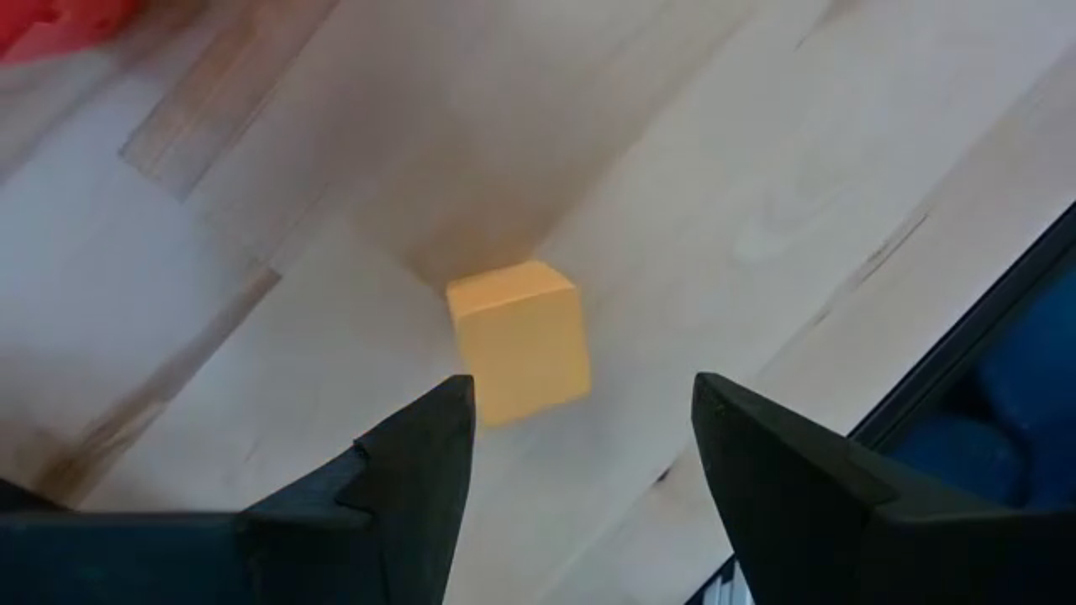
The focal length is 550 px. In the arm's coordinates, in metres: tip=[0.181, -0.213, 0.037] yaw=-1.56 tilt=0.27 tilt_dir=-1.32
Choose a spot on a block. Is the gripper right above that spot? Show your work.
Block: pixel (513, 305)
Going straight down, the gripper lands at: (565, 368)
Offset right in the image ≈ -0.012 m
Offset up in the image ≈ 0.015 m
Image right, in the arm's axes = (cos(yaw), sin(yaw)) = (cos(-1.56), sin(-1.56)) = (0.011, -1.000)
Image up, in the arm's axes = (-sin(yaw), cos(yaw)) = (1.000, 0.011)
Move = offset right × image right + offset up × image up = -0.012 × (0.011, -1.000) + 0.015 × (1.000, 0.011) = (0.015, 0.012) m
New position = tip + move = (0.181, -0.213) + (0.015, 0.012) = (0.196, -0.201) m
Length of the move = √(0.015² + 0.012²) = 0.019 m
Lined up (within 0.02 m)? 0.019 < 0.02, so yes
